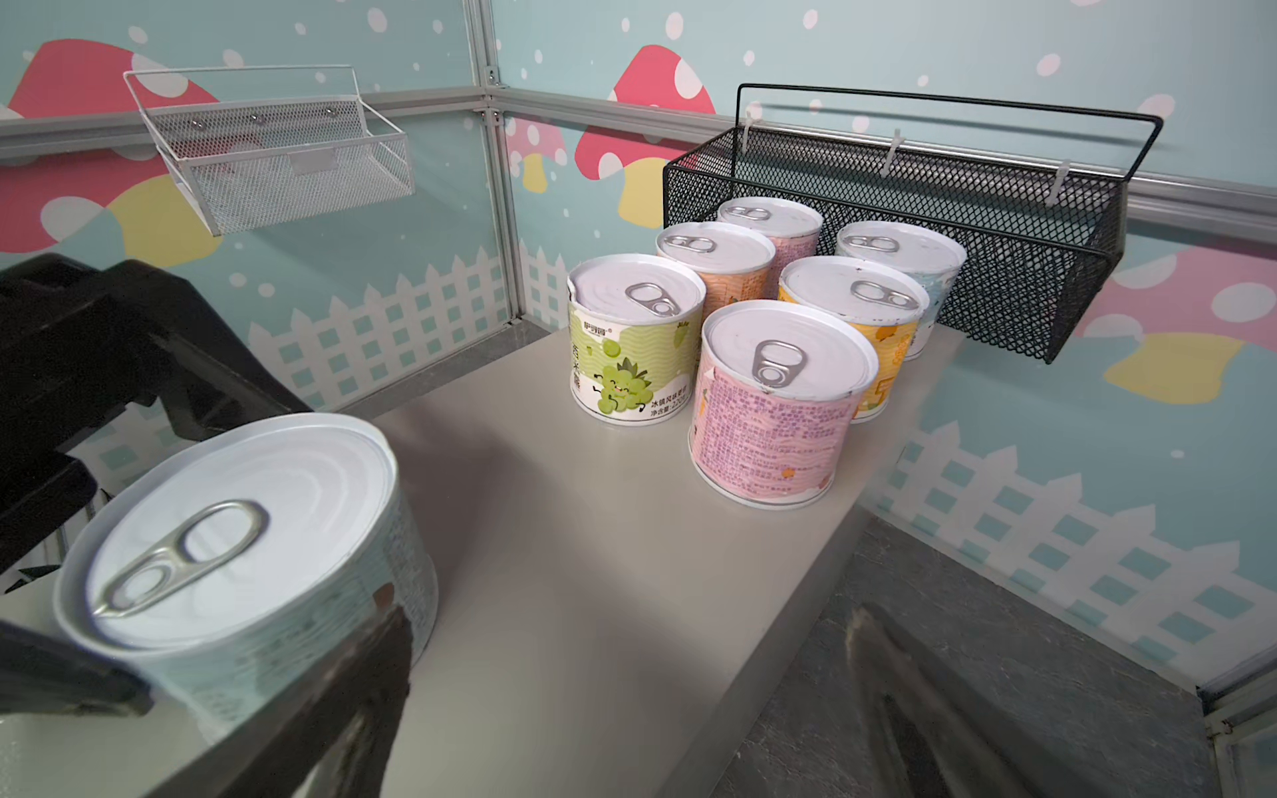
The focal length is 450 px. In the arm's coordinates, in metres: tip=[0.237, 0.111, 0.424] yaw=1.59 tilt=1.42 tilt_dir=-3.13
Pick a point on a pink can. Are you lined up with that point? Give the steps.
Pink can: pixel (787, 375)
Spot straight below the gripper: (612, 759)
Gap right in the image ≈ 0.068 m
Gap up in the image ≈ 0.103 m
Image right, in the arm's axes = (cos(yaw), sin(yaw)) = (cos(1.59), sin(1.59)) = (-0.019, 1.000)
Image up, in the arm's axes = (-sin(yaw), cos(yaw)) = (-1.000, -0.019)
Move = gap right * image right + gap up * image up = 0.068 * (-0.019, 1.000) + 0.103 * (-1.000, -0.019) = (-0.104, 0.066) m
Target = tip + move = (0.237, 0.111) + (-0.104, 0.066) = (0.133, 0.177) m
Length of the move = sqrt((-0.104)^2 + 0.066^2) = 0.123 m
Lined up (within 0.02 m)? 0.123 >= 0.02, so no
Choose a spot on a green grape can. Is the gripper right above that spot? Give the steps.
Green grape can: pixel (636, 297)
Spot straight below the gripper: (612, 759)
Gap right in the image ≈ 0.007 m
Gap up in the image ≈ 0.165 m
Image right, in the arm's axes = (cos(yaw), sin(yaw)) = (cos(1.59), sin(1.59)) = (-0.019, 1.000)
Image up, in the arm's axes = (-sin(yaw), cos(yaw)) = (-1.000, -0.019)
Move = gap right * image right + gap up * image up = 0.007 * (-0.019, 1.000) + 0.165 * (-1.000, -0.019) = (-0.165, 0.004) m
Target = tip + move = (0.237, 0.111) + (-0.165, 0.004) = (0.072, 0.115) m
Length of the move = sqrt((-0.165)^2 + 0.004^2) = 0.165 m
Lined up (within 0.02 m)? 0.165 >= 0.02, so no
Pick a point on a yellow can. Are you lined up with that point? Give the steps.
Yellow can: pixel (871, 294)
Spot straight below the gripper: (612, 759)
Gap right in the image ≈ 0.133 m
Gap up in the image ≈ 0.170 m
Image right, in the arm's axes = (cos(yaw), sin(yaw)) = (cos(1.59), sin(1.59)) = (-0.019, 1.000)
Image up, in the arm's axes = (-sin(yaw), cos(yaw)) = (-1.000, -0.019)
Move = gap right * image right + gap up * image up = 0.133 * (-0.019, 1.000) + 0.170 * (-1.000, -0.019) = (-0.173, 0.130) m
Target = tip + move = (0.237, 0.111) + (-0.173, 0.130) = (0.064, 0.241) m
Length of the move = sqrt((-0.173)^2 + 0.130^2) = 0.216 m
Lined up (within 0.02 m)? 0.216 >= 0.02, so no
